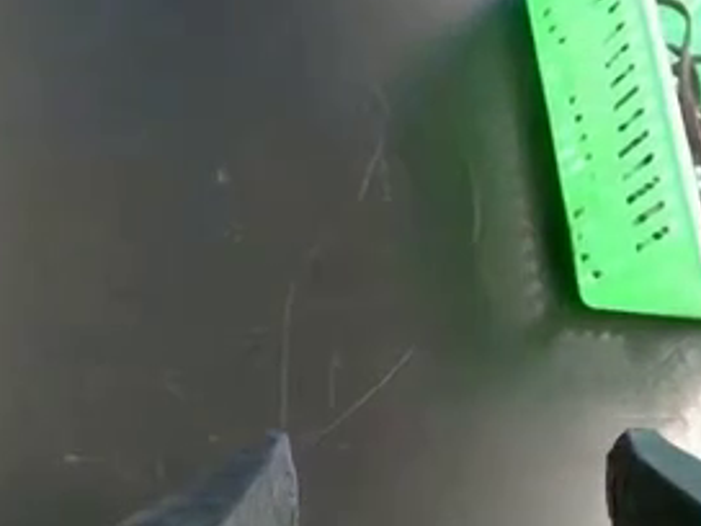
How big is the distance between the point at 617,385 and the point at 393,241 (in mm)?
84

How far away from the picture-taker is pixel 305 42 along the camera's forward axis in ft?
0.788

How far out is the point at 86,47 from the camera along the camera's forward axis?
0.208 m

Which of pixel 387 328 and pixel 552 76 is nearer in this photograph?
pixel 387 328

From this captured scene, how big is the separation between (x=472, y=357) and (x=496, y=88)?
92 mm

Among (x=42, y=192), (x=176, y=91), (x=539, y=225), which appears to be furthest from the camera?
(x=539, y=225)

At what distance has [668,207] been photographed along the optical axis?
0.213 metres

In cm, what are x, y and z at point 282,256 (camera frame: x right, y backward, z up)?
(-1.7, -21.1, 0.1)

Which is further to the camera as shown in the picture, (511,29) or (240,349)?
(511,29)

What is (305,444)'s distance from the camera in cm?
19.5

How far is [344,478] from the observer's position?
0.196 m

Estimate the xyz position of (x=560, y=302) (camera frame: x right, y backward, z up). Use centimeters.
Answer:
(6.3, -24.9, -1.2)

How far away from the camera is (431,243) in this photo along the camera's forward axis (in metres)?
0.235

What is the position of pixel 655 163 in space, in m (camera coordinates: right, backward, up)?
(0.080, -0.218, 0.026)

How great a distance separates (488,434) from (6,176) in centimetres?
13.3

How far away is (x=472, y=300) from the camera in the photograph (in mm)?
234

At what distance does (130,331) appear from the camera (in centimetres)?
18.6

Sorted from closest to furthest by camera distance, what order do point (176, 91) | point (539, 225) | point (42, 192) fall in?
point (42, 192)
point (176, 91)
point (539, 225)

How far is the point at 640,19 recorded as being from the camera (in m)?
0.229

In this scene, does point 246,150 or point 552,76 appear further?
point 552,76

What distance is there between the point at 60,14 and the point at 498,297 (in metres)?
0.135

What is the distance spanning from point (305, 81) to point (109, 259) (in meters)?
0.078
